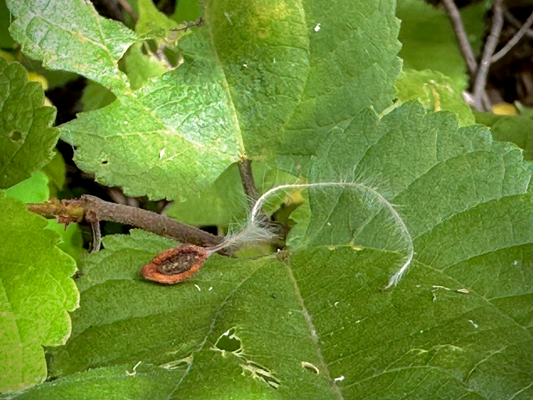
the blurred branch located at (x=126, y=217) estimated length: 2.6 centimetres
